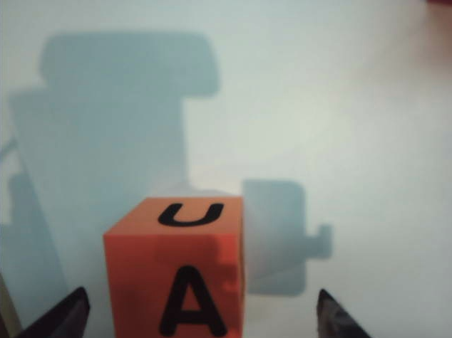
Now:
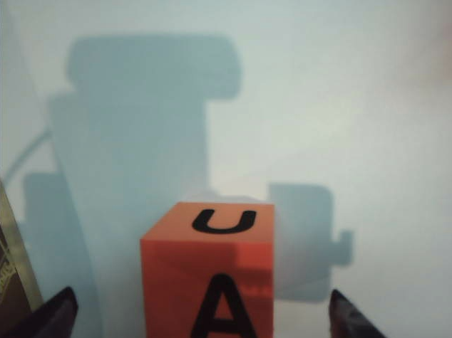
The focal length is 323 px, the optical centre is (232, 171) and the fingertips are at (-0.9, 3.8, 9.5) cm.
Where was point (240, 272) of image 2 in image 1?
[206, 263]
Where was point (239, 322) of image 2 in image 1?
[206, 312]
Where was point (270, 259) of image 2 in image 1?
[237, 250]
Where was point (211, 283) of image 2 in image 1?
[177, 275]
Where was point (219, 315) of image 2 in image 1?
[187, 306]
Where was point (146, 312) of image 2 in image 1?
[112, 306]
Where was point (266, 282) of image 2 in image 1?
[233, 271]
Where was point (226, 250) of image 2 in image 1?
[191, 242]
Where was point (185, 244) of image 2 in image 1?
[149, 238]
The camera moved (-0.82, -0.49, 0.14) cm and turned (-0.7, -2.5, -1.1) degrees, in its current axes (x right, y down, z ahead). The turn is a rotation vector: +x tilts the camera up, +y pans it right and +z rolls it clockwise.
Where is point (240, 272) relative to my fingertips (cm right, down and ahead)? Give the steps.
In image 1: (206, 263)
Lens distortion: small
Corrected for the turn = (206, 263) rotated by (0.7, 2.5, 1.1) degrees = (218, 258)
Parallax in x = 218 − 240 = -22 px
Pixels from centre = 218 − 232 = -14 px
Depth = (focal length × move right − pixels from centre × move ahead) ÷ parallax = (323 × (-0.82) − (-14) × 0.14) ÷ (-22) = (-264.86 − (-1.96)) ÷ (-22) = -262.9 ÷ (-22) = 11.9 cm
Right of the camera = (x − centre x) × depth ÷ focal length = (240 − 232) × 11.9 ÷ 323 = 0.3 cm
Down from the camera = (y − centre y) × depth ÷ focal length = (272 − 171) × 11.9 ÷ 323 = 3.7 cm
From the fingertips = (right, down, depth) − fingertips = (0.3, 3.7, 11.9) − (-0.9, 3.8, 9.5) = (1.2, -0.1, 2.4) cm
Between the fingers? no
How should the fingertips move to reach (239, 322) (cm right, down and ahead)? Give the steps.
In image 1: (206, 312)
Lens distortion: small
Corrected for the turn = (206, 312) rotated by (0.7, 2.5, 1.1) degrees = (218, 307)
Parallax in x = 218 − 239 = -21 px
Pixels from centre = 218 − 232 = -14 px
Depth = (focal length × move right − pixels from centre × move ahead) ÷ parallax = (323 × (-0.82) − (-14) × 0.14) ÷ (-21) = (-264.86 − (-1.96)) ÷ (-21) = -262.9 ÷ (-21) = 12.5 cm
Right of the camera = (x − centre x) × depth ÷ focal length = (239 − 232) × 12.5 ÷ 323 = 0.3 cm
Down from the camera = (y − centre y) × depth ÷ focal length = (322 − 171) × 12.5 ÷ 323 = 5.8 cm
From the fingertips = (right, down, depth) − fingertips = (0.3, 5.8, 12.5) − (-0.9, 3.8, 9.5) = (1.2, 2.0, 3.0) cm
Between the fingers? no
